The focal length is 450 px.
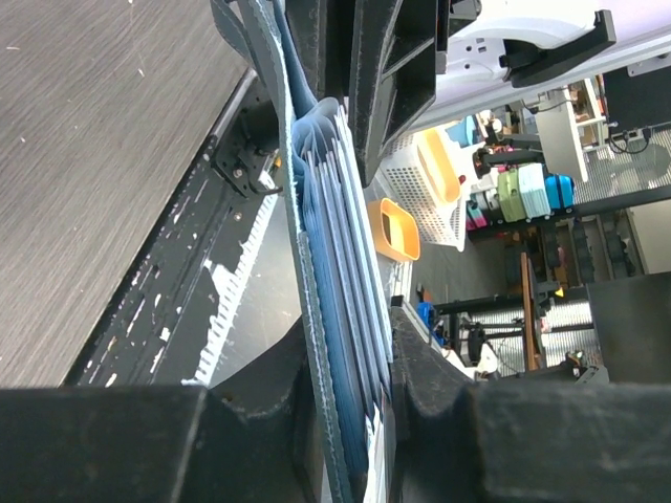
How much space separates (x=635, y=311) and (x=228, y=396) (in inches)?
191.74

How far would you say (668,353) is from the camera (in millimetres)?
3717

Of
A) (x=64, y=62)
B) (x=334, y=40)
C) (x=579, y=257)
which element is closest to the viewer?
(x=334, y=40)

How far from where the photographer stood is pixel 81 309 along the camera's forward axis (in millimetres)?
382

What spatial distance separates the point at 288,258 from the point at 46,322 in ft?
1.099

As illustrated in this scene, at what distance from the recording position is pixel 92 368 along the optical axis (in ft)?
1.247

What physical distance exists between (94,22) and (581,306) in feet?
14.817

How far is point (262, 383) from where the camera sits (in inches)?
3.16

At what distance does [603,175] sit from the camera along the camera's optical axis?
203.05 inches

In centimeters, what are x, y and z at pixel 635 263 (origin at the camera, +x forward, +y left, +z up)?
(481.8, -333.0, -13.3)

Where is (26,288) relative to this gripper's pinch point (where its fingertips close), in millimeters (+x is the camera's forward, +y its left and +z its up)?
(201, 237, -9)

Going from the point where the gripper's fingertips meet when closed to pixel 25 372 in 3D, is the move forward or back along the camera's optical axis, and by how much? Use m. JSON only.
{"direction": "forward", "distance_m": 0.188}

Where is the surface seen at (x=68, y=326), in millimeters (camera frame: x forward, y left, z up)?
(371, 213, -60)

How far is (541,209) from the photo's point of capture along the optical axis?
4860 mm

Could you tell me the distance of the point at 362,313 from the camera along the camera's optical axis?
8.9 cm

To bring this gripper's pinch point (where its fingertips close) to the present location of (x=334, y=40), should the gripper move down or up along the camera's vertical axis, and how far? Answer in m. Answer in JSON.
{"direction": "up", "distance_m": 0.096}

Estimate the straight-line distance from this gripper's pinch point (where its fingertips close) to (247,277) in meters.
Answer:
0.431

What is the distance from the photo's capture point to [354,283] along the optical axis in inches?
3.53

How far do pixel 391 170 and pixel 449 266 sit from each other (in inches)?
150.53

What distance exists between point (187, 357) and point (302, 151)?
0.411 m

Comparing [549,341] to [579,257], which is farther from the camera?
[579,257]

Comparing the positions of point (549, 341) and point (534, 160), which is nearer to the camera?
point (534, 160)

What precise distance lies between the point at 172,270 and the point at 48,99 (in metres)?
0.184

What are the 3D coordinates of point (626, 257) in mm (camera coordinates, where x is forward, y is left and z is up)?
(4888, -3267, -64)

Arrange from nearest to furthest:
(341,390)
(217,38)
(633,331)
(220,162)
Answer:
(341,390) < (220,162) < (217,38) < (633,331)

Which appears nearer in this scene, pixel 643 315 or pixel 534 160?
pixel 534 160

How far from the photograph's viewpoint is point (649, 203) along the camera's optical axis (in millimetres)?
4910
